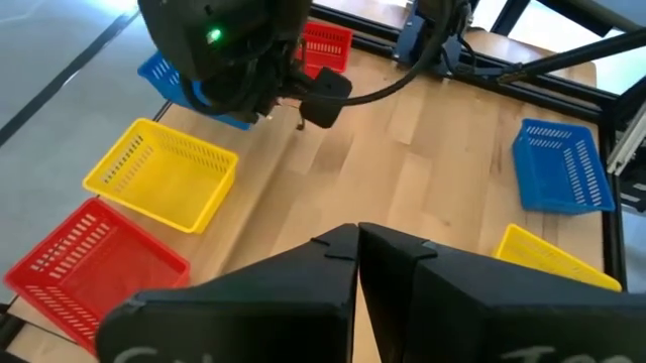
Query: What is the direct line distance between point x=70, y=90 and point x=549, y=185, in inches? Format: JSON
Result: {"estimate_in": 82.2}
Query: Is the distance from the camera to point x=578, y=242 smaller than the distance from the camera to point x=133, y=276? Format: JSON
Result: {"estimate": false}
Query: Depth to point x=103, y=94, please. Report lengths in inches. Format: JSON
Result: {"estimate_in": 65.6}
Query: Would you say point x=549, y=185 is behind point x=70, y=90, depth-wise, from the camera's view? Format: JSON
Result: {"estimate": false}
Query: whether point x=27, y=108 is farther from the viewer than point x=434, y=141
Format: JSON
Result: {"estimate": true}
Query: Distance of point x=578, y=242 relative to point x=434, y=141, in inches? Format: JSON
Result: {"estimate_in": 10.8}
